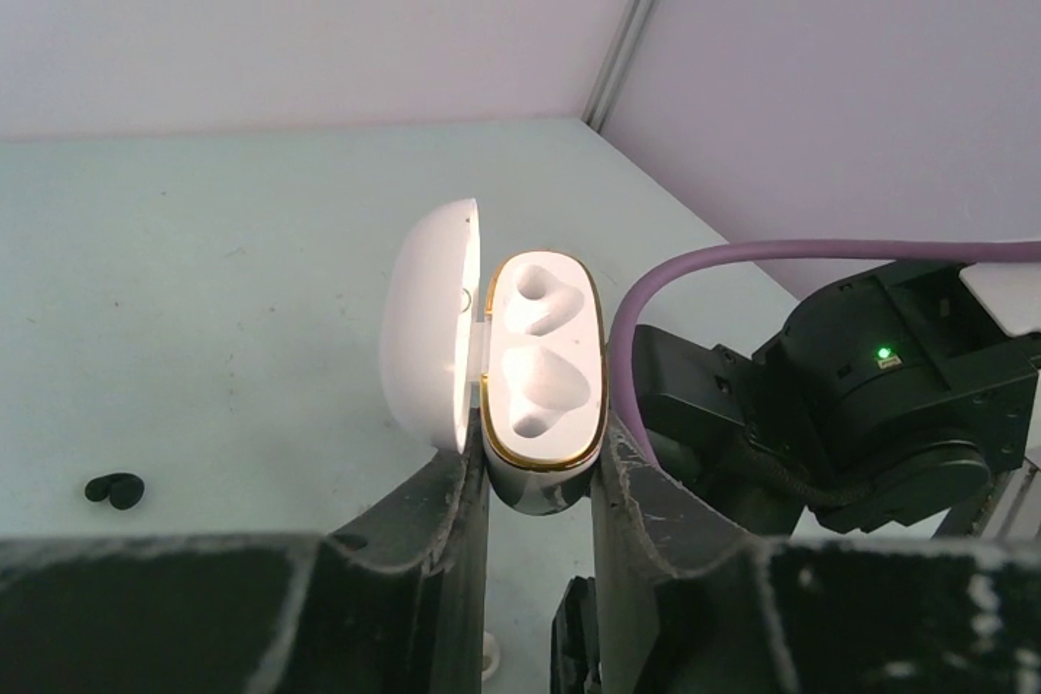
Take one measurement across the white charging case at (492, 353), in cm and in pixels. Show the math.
True span ≈ 4.4 cm
Opposite edges: (388, 292), (605, 419)
Span in the image = sqrt((605 - 388)^2 + (419 - 292)^2) = 251 px
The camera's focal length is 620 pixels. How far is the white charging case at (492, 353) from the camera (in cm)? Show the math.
Depth = focal length * true span / span in the image = 620 * 4.4 / 251 = 10.9 cm
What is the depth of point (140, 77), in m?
0.54
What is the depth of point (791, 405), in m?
0.25
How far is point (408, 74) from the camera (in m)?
0.71
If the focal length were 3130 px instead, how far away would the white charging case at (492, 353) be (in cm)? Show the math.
Depth = focal length * true span / span in the image = 3130 * 4.4 / 251 = 54.9 cm
